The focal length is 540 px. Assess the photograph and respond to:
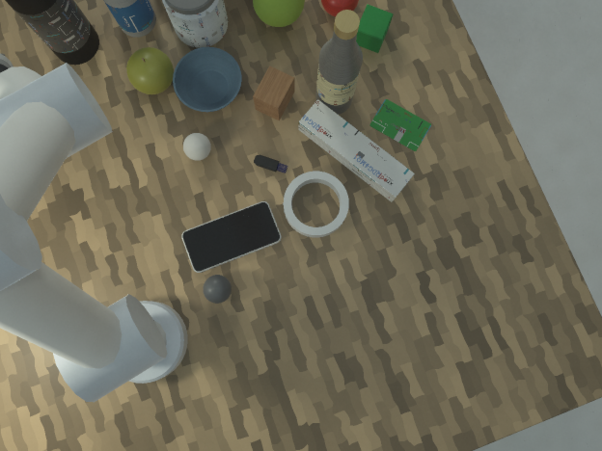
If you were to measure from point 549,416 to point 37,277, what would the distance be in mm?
723

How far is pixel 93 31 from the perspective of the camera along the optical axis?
0.863 metres

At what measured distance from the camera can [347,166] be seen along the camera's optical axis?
84.8 cm

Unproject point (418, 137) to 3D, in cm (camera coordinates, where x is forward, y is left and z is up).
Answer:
(86.6, -18.8, 14.2)

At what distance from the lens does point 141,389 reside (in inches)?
31.49

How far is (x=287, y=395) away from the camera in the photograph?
800mm

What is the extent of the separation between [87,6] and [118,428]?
683 millimetres

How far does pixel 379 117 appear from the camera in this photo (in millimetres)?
871

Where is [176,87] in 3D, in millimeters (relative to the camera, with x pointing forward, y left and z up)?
(843, 197, 218)

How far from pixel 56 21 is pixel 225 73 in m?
0.255

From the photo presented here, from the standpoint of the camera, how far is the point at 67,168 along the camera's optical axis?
0.854 meters

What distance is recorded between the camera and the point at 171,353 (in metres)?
0.775

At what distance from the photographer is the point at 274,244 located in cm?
83.5

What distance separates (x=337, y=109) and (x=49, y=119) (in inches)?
17.20

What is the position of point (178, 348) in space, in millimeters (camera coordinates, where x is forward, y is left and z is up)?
(776, 177, -178)

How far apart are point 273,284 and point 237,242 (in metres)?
0.085

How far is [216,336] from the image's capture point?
81.3cm
